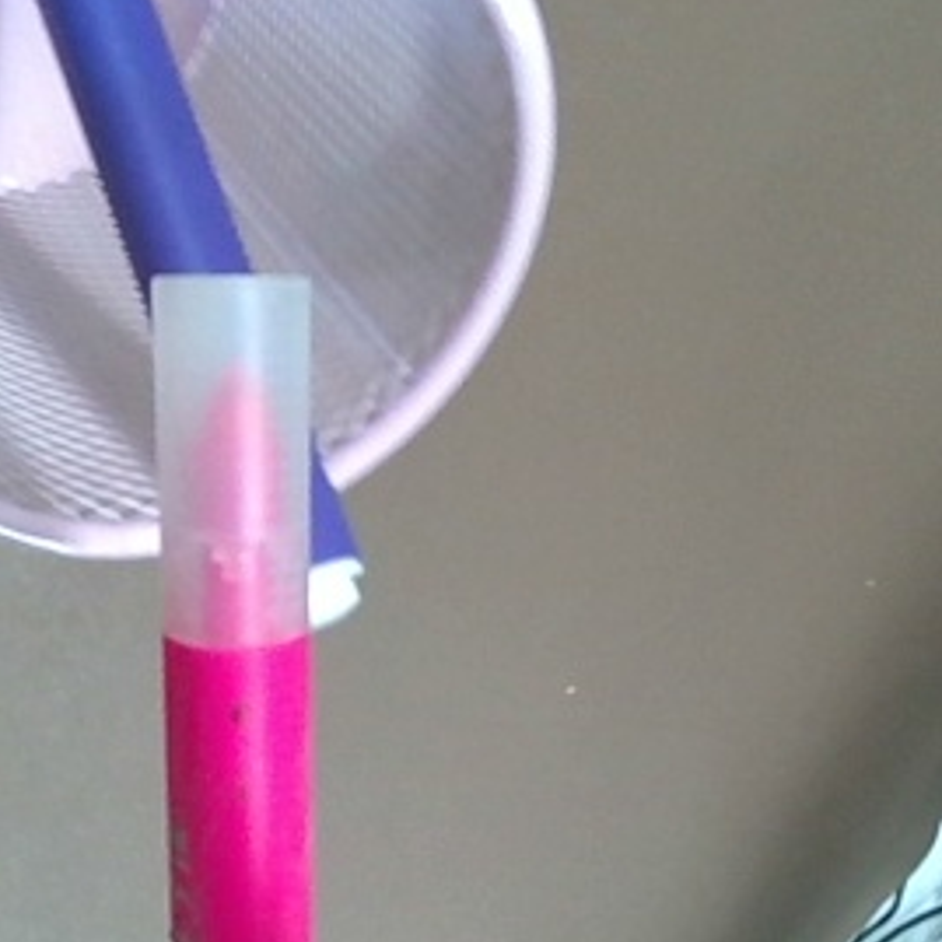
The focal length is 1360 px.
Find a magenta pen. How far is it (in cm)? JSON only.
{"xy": [229, 334], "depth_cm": 12.2}
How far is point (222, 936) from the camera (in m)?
0.14
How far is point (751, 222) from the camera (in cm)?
33.6
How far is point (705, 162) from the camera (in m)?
0.32
